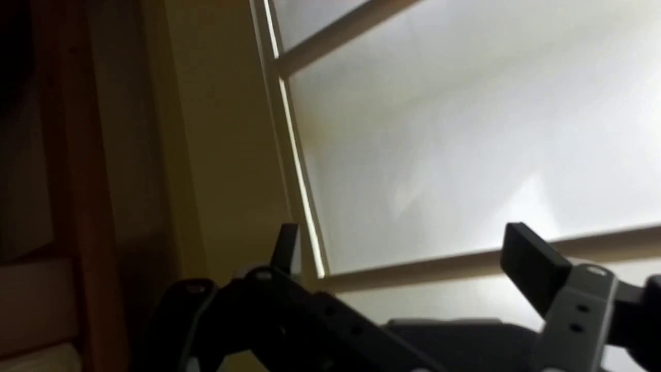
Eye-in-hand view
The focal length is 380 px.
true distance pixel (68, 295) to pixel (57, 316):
2.4 cm
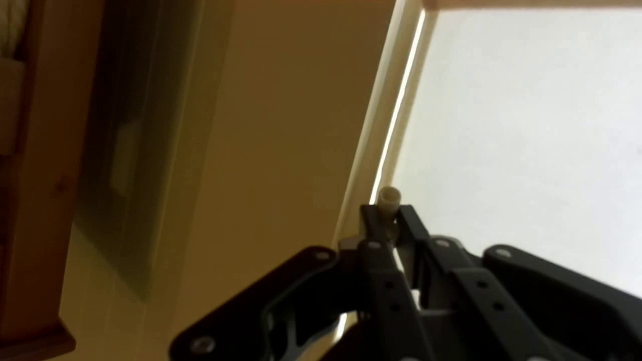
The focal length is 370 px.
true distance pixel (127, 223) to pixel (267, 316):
40.6 cm
